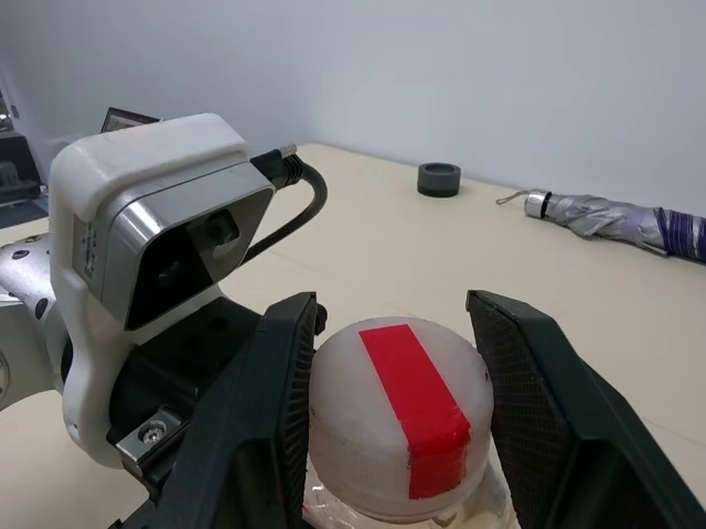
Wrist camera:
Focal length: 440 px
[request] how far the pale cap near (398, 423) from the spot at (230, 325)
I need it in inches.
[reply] 3.8 inches
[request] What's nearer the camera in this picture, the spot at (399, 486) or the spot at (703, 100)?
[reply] the spot at (399, 486)
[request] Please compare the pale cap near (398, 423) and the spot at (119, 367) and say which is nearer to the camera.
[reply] the pale cap near (398, 423)
